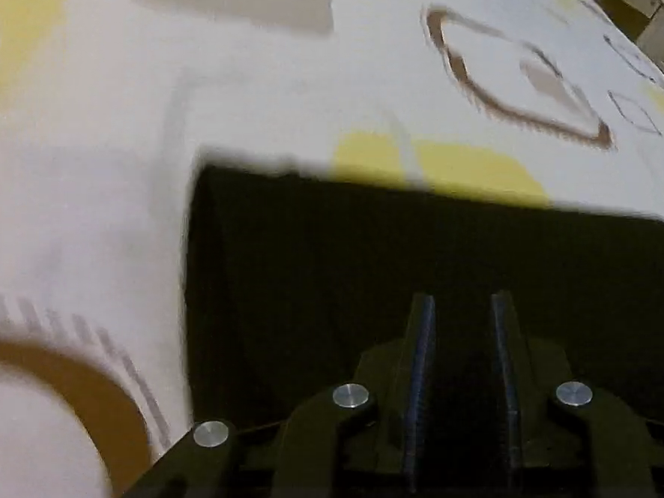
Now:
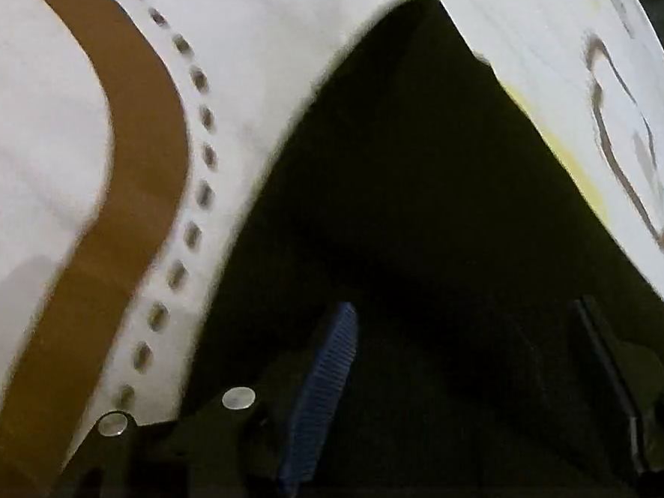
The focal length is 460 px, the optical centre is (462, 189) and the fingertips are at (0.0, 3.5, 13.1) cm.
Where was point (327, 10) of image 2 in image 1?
[162, 211]
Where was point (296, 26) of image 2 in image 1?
[146, 247]
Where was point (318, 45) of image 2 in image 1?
[169, 246]
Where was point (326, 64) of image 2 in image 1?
[179, 258]
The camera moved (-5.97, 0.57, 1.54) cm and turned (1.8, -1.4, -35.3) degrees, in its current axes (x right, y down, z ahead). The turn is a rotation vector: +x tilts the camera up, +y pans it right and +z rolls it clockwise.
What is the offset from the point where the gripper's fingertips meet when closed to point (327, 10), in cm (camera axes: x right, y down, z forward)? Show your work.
Match in image 1: (162, 211)
Lens distortion: too large to triangulate
Estimated depth ≈ 15.9 cm
Right of the camera ≈ -5.1 cm
Down from the camera ≈ -6.8 cm
From the fingertips = (right, down, depth) - fingertips = (-5.1, -6.8, 15.9) - (0.0, 3.5, 13.1) = (-5.1, -10.3, 2.8) cm
Between the fingers? no
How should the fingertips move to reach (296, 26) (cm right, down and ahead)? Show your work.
Match in image 1: (146, 247)
Lens distortion: too large to triangulate
Estimated depth ≈ 14.4 cm
Right of the camera ≈ -5.7 cm
Down from the camera ≈ -5.6 cm
From the fingertips = (right, down, depth) - fingertips = (-5.7, -5.6, 14.4) - (0.0, 3.5, 13.1) = (-5.7, -9.1, 1.3) cm
Between the fingers? no
